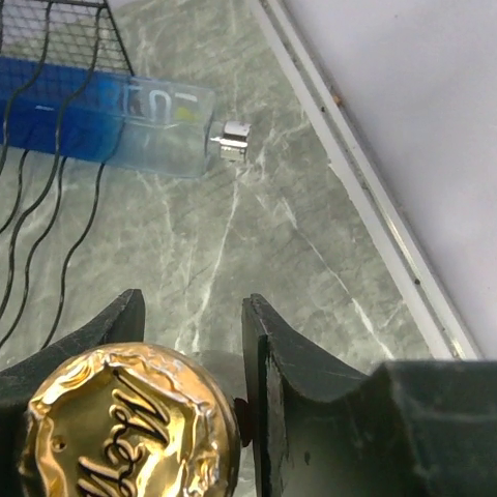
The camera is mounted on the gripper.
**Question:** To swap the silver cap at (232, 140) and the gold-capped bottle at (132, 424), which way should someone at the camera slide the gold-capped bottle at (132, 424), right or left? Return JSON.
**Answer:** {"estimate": "right"}

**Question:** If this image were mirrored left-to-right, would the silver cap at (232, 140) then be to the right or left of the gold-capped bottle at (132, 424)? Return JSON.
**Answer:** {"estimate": "left"}

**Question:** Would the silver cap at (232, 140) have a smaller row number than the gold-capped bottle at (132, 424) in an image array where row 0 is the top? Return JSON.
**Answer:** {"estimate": "yes"}

